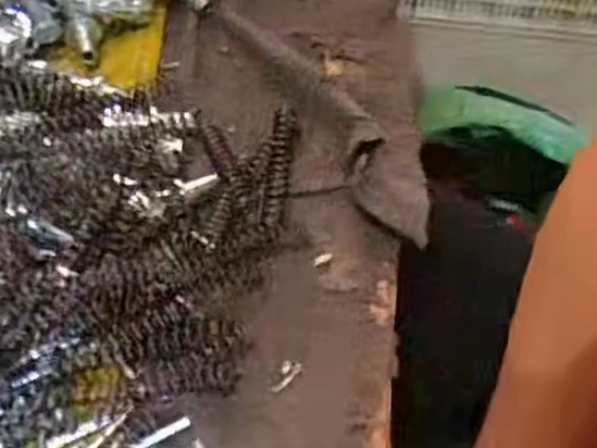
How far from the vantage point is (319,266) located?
0.38m

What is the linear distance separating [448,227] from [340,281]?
0.62 metres

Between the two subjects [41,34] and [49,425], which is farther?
[41,34]

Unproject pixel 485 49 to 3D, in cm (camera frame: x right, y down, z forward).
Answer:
(33.7, -31.6, 137.7)

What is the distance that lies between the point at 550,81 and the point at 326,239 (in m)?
1.14

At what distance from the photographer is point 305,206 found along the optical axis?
395 mm

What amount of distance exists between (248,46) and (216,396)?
22.2 cm

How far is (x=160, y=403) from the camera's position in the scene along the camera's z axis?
336 mm

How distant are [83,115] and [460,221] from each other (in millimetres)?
659

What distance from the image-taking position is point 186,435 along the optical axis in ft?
1.09

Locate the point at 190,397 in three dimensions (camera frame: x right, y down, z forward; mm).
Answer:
(-47, 74, 337)

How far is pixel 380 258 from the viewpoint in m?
0.39

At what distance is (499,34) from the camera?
4.416 ft

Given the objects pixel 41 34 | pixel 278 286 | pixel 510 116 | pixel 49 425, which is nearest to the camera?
pixel 49 425

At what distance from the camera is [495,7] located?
1297mm

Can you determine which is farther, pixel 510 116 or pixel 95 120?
pixel 510 116

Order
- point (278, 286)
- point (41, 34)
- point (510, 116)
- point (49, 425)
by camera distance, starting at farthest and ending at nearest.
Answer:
point (510, 116)
point (41, 34)
point (278, 286)
point (49, 425)

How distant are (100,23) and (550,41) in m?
1.06

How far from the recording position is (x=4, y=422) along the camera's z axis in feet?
1.07

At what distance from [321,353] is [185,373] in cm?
6.2

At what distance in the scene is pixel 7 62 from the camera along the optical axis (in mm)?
393

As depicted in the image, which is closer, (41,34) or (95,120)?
(95,120)

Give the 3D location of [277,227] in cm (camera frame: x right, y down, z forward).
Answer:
(-1.0, 0.1, 38.4)
